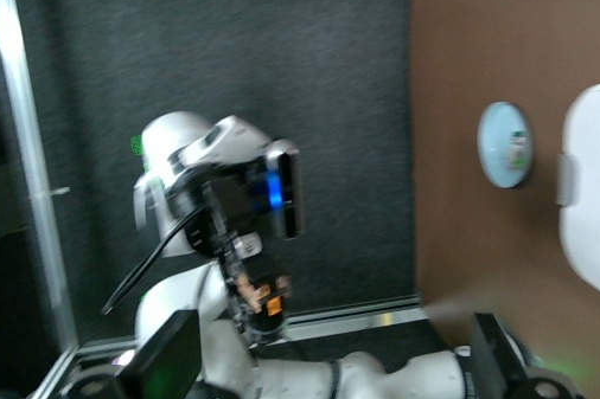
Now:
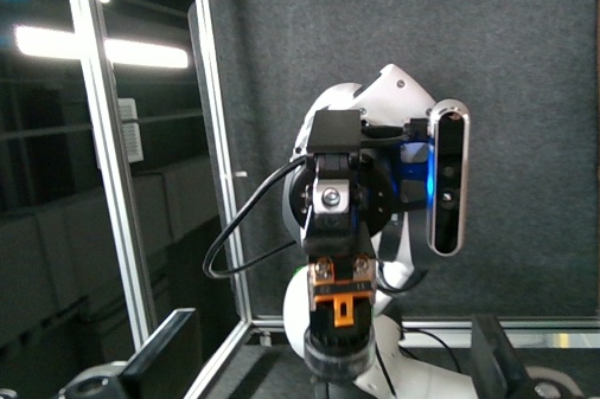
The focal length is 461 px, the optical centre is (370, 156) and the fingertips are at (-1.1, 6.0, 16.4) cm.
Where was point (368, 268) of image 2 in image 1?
[283, 281]
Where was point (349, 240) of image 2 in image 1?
[268, 268]
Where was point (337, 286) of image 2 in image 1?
[271, 295]
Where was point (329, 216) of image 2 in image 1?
[250, 258]
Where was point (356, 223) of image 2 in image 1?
[266, 257]
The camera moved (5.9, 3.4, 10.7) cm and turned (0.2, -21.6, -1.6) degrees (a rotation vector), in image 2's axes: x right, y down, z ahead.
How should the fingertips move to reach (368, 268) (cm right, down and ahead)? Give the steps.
In image 1: (283, 281)
Lens distortion: small
Without the rotation = (283, 281) rotated by (-0.2, 21.6, 1.6) degrees = (455, 283)
Shift in x = 455 - 368 = 87 px
Pixels from centre = 455 - 370 = 85 px
Depth = (focal length * move right - pixels from centre * move ahead) / shift = (461 * 5.9 - 85 * 10.7) / 87 = (2719.9 - 909.5) / 87 = 1810.4 / 87 = 20.8 cm
Right of the camera = (x - centre x) * depth / focal length = (368 - 370) * 20.8 / 461 = -0.1 cm
Down from the camera = (y - centre y) * depth / focal length = (268 - 156) * 20.8 / 461 = 5.1 cm
Offset = (right, down, depth) - fingertips = (-0.1, 5.1, 20.8) - (-1.1, 6.0, 16.4) = (1.0, -0.9, 4.4) cm
Between the fingers? no
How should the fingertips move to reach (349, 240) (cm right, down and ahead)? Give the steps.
In image 1: (268, 268)
Lens distortion: small
Without the rotation = (268, 268) rotated by (-0.2, 21.6, 1.6) degrees = (441, 268)
Shift in x = 441 - 349 = 92 px
Pixels from centre = 441 - 370 = 71 px
Depth = (focal length * move right - pixels from centre * move ahead) / shift = (461 * 5.9 - 71 * 10.7) / 92 = (2719.9 - 759.7) / 92 = 1960.2 / 92 = 21.3 cm
Right of the camera = (x - centre x) * depth / focal length = (349 - 370) * 21.3 / 461 = -1.0 cm
Down from the camera = (y - centre y) * depth / focal length = (240 - 156) * 21.3 / 461 = 3.9 cm
Offset = (right, down, depth) - fingertips = (-1.0, 3.9, 21.3) - (-1.1, 6.0, 16.4) = (0.1, -2.1, 4.9) cm
Between the fingers? no
